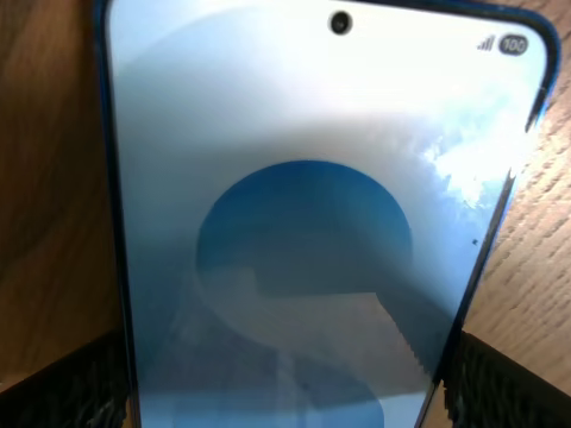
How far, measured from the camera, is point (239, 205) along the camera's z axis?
81mm

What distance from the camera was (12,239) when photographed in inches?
3.29

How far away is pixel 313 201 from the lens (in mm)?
82

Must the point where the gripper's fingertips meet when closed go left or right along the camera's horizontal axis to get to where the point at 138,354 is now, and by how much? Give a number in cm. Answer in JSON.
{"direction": "left", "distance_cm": 3.7}

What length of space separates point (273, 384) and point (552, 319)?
76mm

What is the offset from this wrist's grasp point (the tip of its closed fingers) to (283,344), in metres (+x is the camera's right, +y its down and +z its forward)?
(-0.001, -0.002, 0.000)

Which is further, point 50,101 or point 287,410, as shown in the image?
point 287,410

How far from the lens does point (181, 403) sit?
0.101m

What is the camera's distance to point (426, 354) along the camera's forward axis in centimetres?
10.2

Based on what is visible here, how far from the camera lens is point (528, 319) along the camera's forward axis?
0.329ft

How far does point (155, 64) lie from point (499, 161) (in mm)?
72

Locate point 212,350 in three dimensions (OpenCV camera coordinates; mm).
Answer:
(-18, 33, 95)

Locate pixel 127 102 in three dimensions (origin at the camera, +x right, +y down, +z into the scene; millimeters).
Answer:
(-29, -21, 72)

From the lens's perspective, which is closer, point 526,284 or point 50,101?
point 50,101

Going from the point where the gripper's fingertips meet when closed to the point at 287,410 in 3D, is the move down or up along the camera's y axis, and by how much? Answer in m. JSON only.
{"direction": "down", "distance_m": 0.019}

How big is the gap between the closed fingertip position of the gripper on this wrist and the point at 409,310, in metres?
0.032

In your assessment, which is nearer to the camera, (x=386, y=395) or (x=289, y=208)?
(x=289, y=208)

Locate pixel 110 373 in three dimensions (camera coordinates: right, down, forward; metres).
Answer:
(-0.038, 0.035, 0.084)

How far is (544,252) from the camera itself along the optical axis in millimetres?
92

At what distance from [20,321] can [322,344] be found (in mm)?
73

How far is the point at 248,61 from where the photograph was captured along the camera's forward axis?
0.070 metres

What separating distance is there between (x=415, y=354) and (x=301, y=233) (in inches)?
1.91

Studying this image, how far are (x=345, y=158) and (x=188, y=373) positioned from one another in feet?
0.216

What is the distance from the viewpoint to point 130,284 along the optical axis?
0.285ft

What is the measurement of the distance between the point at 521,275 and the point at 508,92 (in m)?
0.046
